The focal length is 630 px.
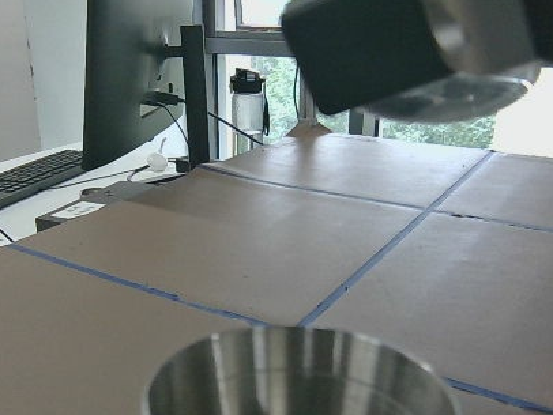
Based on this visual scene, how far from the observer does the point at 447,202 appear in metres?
0.94

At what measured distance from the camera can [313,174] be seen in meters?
1.07

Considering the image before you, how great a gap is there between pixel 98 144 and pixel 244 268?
38.5cm

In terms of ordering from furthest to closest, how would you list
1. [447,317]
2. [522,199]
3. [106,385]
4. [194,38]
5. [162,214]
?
[194,38], [522,199], [162,214], [447,317], [106,385]

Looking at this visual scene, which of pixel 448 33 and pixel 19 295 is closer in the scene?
pixel 448 33

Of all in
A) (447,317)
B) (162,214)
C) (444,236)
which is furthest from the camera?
(162,214)

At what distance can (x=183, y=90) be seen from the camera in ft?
4.17

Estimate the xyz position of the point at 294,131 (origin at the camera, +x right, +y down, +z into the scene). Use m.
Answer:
(0.038, -0.162, 1.360)

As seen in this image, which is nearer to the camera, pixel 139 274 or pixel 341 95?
pixel 341 95

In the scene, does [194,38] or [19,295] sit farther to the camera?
[194,38]

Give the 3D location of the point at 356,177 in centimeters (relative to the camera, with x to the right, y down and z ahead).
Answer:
(13.0, -4.9, 105.9)

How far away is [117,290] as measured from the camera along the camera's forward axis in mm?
649

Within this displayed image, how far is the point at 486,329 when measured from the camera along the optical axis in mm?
586

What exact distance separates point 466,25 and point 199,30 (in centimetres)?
107.6

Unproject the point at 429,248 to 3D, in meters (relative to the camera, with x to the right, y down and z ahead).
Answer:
(0.183, 0.049, 0.774)

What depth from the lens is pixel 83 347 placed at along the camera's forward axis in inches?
21.25

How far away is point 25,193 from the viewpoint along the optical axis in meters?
1.26

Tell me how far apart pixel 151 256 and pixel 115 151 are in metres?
0.35

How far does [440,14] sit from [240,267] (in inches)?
24.39

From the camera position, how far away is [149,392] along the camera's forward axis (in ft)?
0.81

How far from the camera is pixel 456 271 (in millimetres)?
710

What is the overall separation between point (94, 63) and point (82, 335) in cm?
48.1

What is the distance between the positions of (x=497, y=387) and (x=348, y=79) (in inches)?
17.70
